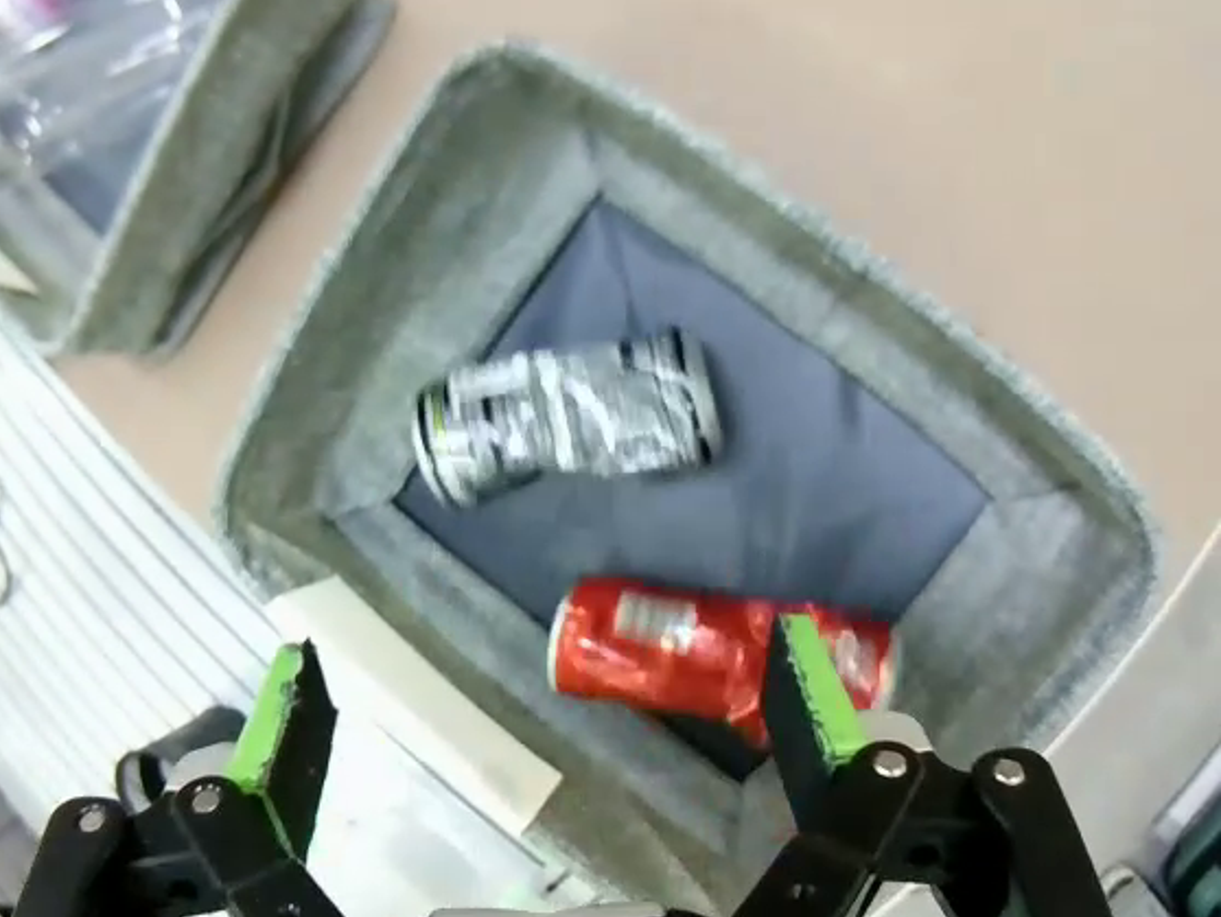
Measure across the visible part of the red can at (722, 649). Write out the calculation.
Real size ≈ 4.7 cm
Edge pixels: (714, 719), (730, 595)
Size in the image = √((730 - 714)² + (719 - 595)²) = 125 px
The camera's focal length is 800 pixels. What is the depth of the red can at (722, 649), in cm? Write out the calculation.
Depth = focal length × real size / size in the image = 800 × 4.7 / 125 = 30.1 cm
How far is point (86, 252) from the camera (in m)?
0.39
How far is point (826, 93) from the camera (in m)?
0.29
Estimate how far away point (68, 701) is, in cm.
64.2
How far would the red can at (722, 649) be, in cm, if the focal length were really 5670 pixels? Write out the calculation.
Depth = focal length × real size / size in the image = 5670 × 4.7 / 125 = 213.2 cm
